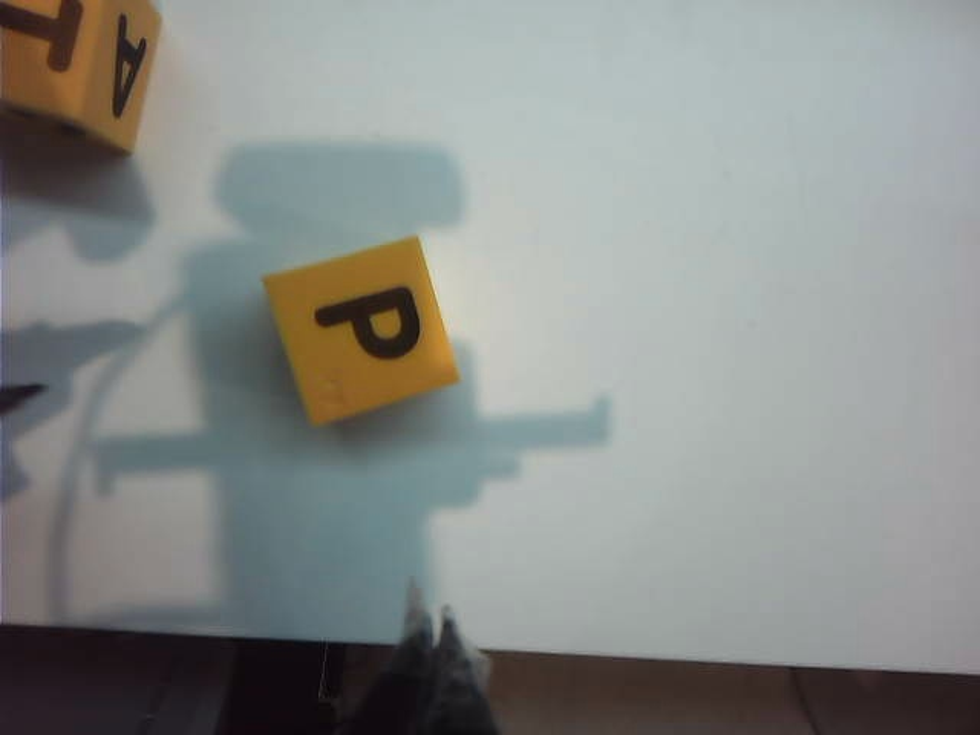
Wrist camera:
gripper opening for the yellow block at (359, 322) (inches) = 1.9
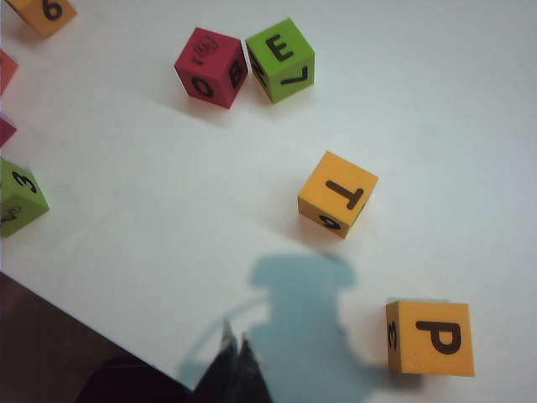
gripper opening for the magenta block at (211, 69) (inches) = 2.9
